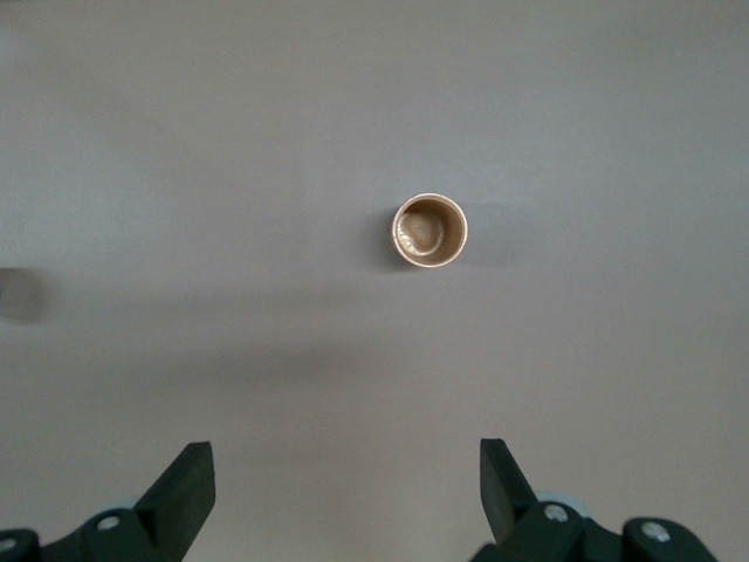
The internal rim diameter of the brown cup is 2.9 inches.
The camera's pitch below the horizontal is 84°.
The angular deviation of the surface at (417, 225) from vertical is 82°.
